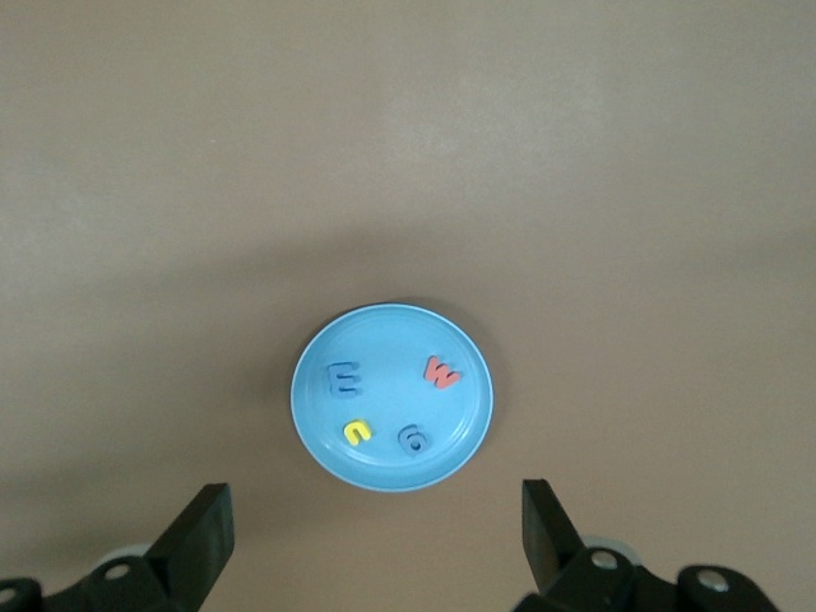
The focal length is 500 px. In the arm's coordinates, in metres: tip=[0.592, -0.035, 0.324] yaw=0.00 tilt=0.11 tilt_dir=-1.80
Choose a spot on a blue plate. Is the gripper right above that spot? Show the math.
Blue plate: pixel (392, 388)
Spot straight below the gripper: (404, 294)
Error right in the picture ≈ -0.014 m
Error up in the picture ≈ -0.096 m
Picture right, in the arm's axes = (cos(yaw), sin(yaw)) = (cos(0.00), sin(0.00)) = (1.000, 0.000)
Picture up, in the arm's axes = (-sin(yaw), cos(yaw)) = (0.000, 1.000)
Move = error right · picture right + error up · picture up = -0.014 · (1.000, 0.000) + (-0.096) · (0.000, 1.000) = (-0.014, -0.096) m
Target = tip + move = (0.592, -0.035) + (-0.014, -0.096) = (0.578, -0.131) m
Length of the move = √((-0.014)² + (-0.096)²) = 0.097 m
Lined up (within 0.02 m)? 0.097 ≥ 0.02, so no
